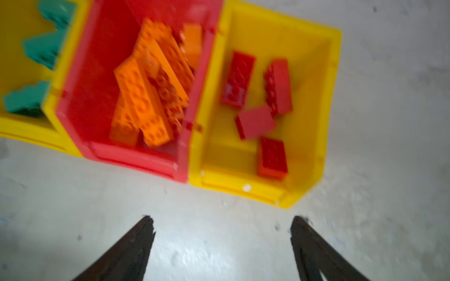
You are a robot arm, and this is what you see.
- After a forward step of 300 millimetres, would the gripper's fingertips sit short of the orange lego at pixel (191, 32)? Format: JSON
- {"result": false}
- gripper close to the red bin at pixel (85, 111): should it move right or left to line up? Format: JSON
- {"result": "left"}
- What should the robot do to move the orange lego at pixel (191, 32) to where the red bin at pixel (85, 111) is? Give the distances along the camera's left/right, up/down and forward/back. Use millimetres. Count right and down and forward as positive. Format: JSON
- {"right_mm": -100, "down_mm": 87, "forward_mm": -23}
- Which direction in the image, down or up, should the yellow bin at pixel (258, 32) be moved toward the red bin at pixel (85, 111)? Format: JSON
- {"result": "down"}
- As the image shows it, is the yellow bin at pixel (258, 32) left or right of the red bin at pixel (85, 111)? Format: JSON
- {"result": "right"}
